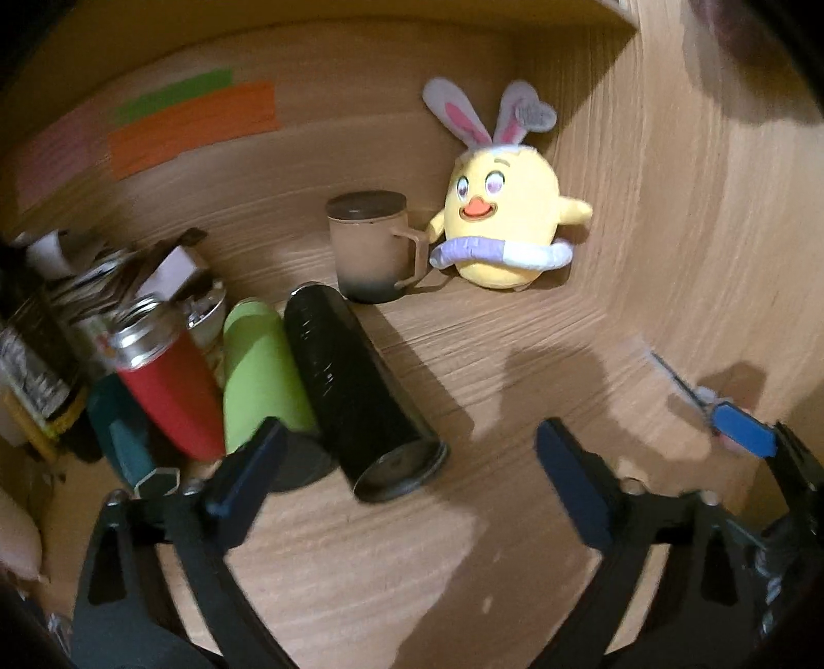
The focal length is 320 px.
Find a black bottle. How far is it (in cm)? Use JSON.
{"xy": [356, 386], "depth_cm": 18.8}
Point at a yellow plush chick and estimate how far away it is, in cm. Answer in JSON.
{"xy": [508, 226], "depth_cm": 30.9}
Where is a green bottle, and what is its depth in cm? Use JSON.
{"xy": [259, 371], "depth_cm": 19.4}
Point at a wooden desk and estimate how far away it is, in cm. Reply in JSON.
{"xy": [463, 371], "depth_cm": 27.9}
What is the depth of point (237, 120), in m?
0.248
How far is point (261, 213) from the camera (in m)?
0.325
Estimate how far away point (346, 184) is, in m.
0.353
